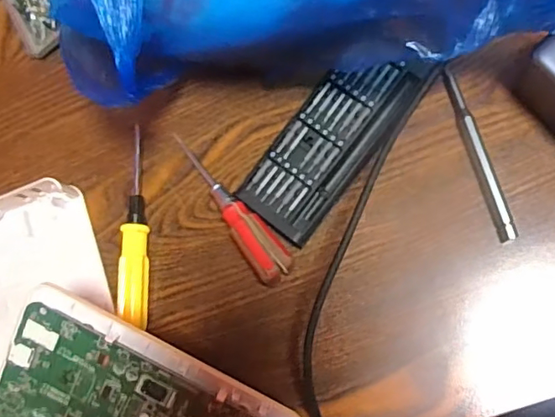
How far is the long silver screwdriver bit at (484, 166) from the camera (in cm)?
36.1
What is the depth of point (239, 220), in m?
0.363
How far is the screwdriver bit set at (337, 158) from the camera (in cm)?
37.4
